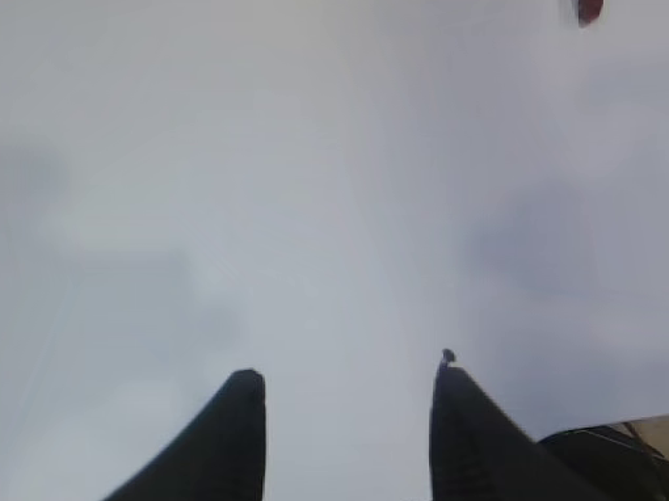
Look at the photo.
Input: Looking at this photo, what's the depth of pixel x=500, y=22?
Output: 0.389 meters
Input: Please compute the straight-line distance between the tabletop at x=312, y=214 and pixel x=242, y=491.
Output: 0.268 meters
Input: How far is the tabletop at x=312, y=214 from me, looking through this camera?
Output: 0.360 meters
